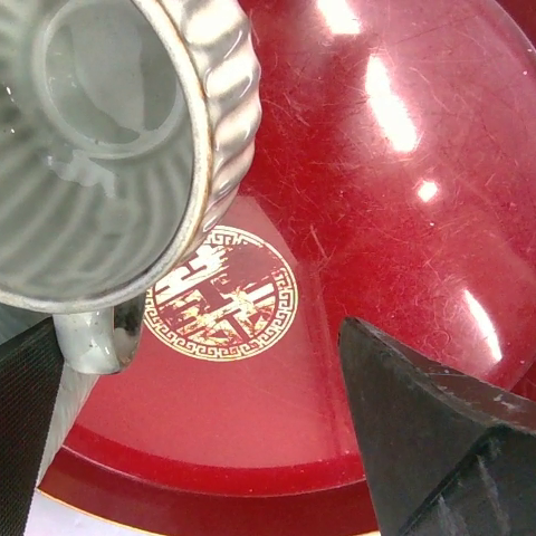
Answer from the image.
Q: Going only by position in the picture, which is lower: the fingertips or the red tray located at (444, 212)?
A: the fingertips
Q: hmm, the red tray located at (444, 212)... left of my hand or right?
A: right
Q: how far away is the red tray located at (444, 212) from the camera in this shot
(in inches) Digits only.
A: 6.9
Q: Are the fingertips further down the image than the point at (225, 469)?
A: no
